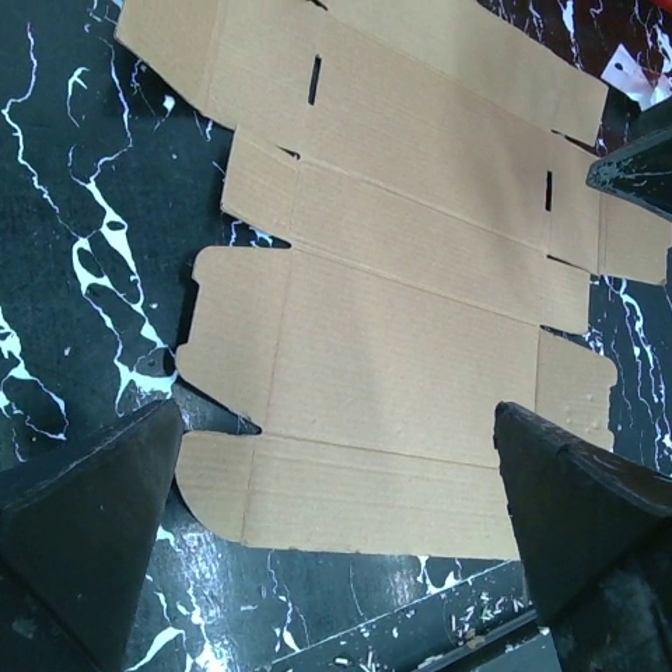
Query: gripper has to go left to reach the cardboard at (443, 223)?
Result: No.
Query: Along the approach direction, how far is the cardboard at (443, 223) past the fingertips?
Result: 17.6 cm in the pointing direction.
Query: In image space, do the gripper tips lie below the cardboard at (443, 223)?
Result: Yes.
